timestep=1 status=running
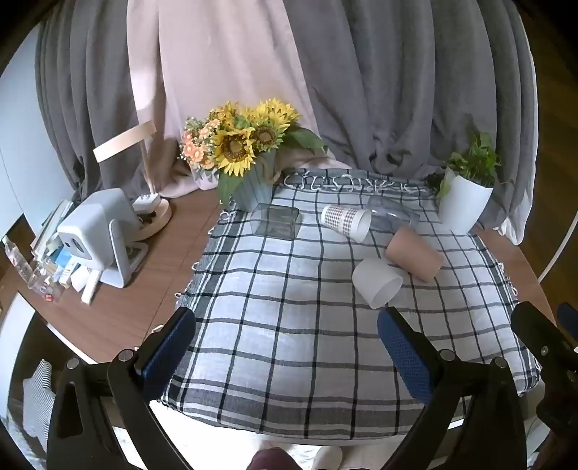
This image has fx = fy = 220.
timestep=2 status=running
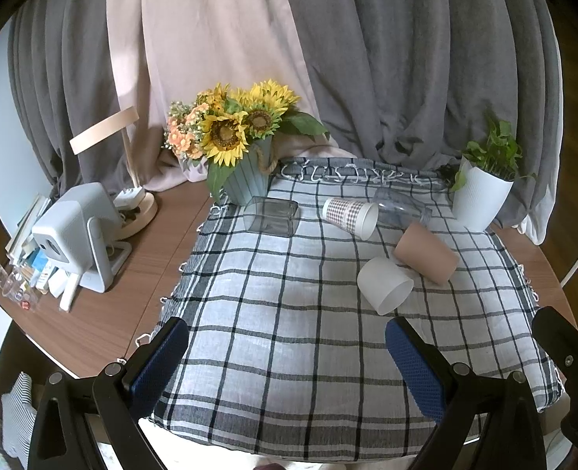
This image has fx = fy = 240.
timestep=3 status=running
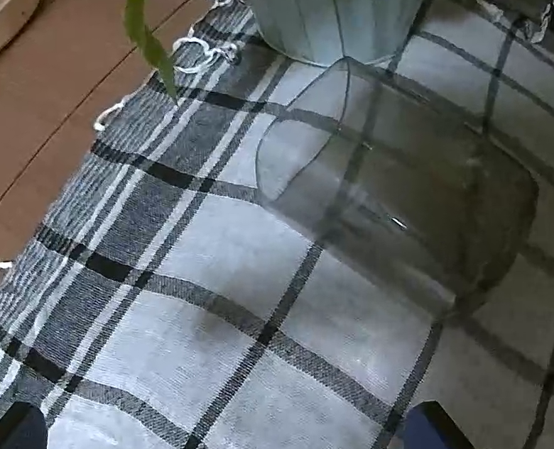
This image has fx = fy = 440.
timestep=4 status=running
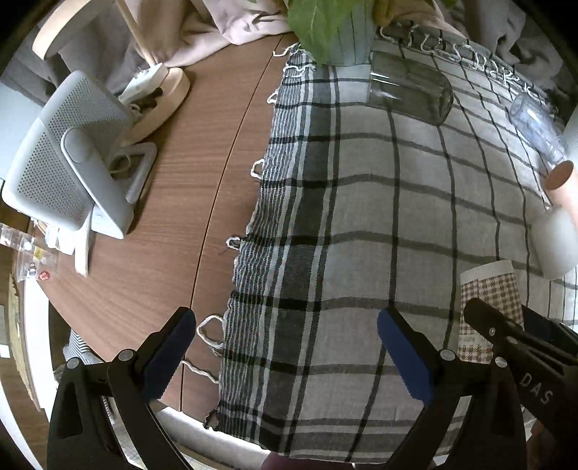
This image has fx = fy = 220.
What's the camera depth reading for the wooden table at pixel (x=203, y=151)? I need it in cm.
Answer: 23.3
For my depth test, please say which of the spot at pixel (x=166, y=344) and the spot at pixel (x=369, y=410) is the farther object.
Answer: spot at pixel (x=369, y=410)
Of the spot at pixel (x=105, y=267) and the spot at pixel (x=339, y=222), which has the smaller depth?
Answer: spot at pixel (x=339, y=222)
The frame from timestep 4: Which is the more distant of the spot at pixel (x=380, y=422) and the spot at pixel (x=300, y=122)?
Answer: spot at pixel (x=300, y=122)
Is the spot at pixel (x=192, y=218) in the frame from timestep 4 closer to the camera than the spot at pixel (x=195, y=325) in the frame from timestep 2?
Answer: Yes
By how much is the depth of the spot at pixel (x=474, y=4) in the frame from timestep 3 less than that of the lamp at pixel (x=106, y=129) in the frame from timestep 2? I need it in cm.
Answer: 8.5
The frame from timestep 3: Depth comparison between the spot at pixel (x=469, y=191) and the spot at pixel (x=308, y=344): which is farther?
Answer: spot at pixel (x=308, y=344)
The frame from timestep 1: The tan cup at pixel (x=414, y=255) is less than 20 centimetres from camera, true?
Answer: No
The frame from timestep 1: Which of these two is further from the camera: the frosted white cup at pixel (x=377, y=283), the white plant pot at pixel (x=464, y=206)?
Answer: white plant pot
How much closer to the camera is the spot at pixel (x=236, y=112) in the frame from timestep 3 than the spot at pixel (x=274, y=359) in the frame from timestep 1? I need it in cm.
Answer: 6.3
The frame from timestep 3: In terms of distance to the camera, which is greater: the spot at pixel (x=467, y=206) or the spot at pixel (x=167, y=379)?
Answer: spot at pixel (x=167, y=379)
